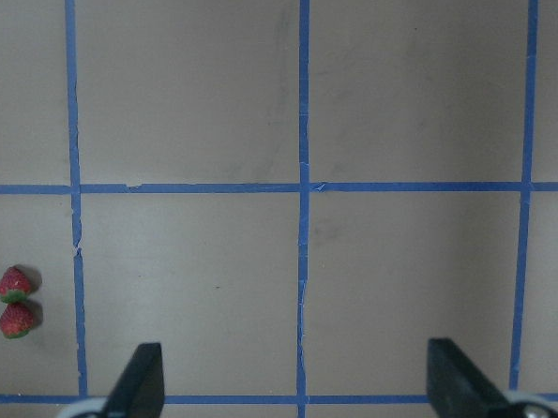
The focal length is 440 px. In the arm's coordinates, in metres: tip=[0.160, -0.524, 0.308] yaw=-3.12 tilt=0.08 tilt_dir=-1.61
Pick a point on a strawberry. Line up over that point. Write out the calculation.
Strawberry: at (12, 289)
Spot straight below the gripper: (272, 240)
Error right in the picture ≈ -0.270 m
Error up in the picture ≈ -0.042 m
Picture right, in the arm's axes = (cos(yaw), sin(yaw)) = (cos(-3.12), sin(-3.12)) = (-1.000, -0.022)
Picture up, in the arm's axes = (-sin(yaw), cos(yaw)) = (0.022, -1.000)
Move = error right × picture right + error up × picture up = -0.270 × (-1.000, -0.022) + (-0.042) × (0.022, -1.000) = (0.269, 0.048) m
Goal = tip + move = (0.160, -0.524) + (0.269, 0.048) = (0.429, -0.476) m
Length of the move = √(0.269² + 0.048²) = 0.273 m
Lined up before the move (within 0.02 m)? 0.273 ≥ 0.02, so no
